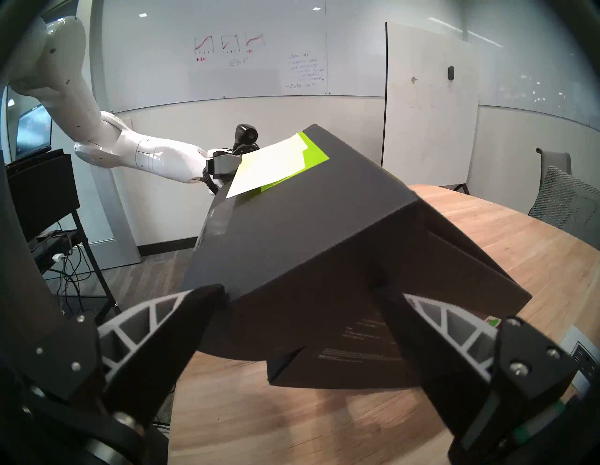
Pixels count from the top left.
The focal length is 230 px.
Q1. Does point (470, 55) appear closer to the camera than point (97, 55) in this picture? Format: JSON
A1. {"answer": false}

Q2. Does point (348, 138) appear closer to the camera than point (303, 69) in this picture? Format: JSON
A2. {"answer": false}

Q3. Find the distance between point (450, 40) and the camera. I need it in m. Format: JSON
A3. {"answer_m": 1.67}

Q4. Estimate, in the real 3D scene, the distance from point (303, 69) to point (450, 40). I need it in m. Format: JSON
A4. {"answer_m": 1.43}

Q5. please estimate depth for point (221, 80)
I need it in m. Format: JSON
A5. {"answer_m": 1.59}

Q6. distance from camera to point (315, 84) (m)? Format: JSON
A6. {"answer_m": 1.82}

